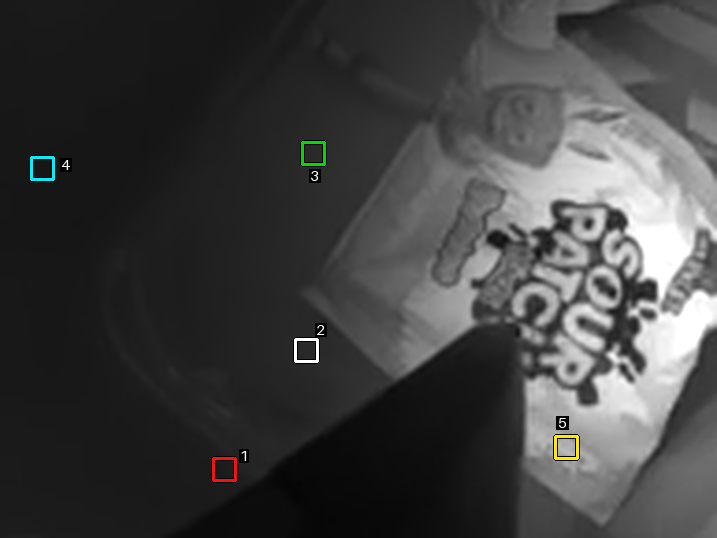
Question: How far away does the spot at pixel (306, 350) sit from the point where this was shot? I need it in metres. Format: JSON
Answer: {"estimate_m": 0.260}

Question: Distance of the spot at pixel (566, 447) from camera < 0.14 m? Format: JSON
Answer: {"estimate": false}

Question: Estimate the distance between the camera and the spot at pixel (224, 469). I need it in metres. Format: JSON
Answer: {"estimate_m": 0.264}

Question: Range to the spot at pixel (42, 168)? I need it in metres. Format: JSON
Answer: {"estimate_m": 0.231}

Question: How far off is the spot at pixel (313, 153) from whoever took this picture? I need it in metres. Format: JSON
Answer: {"estimate_m": 0.254}

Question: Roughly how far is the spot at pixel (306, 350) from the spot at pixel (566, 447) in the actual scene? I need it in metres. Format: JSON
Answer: {"estimate_m": 0.058}

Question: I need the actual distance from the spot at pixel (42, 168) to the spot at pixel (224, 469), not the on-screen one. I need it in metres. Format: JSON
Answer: {"estimate_m": 0.074}

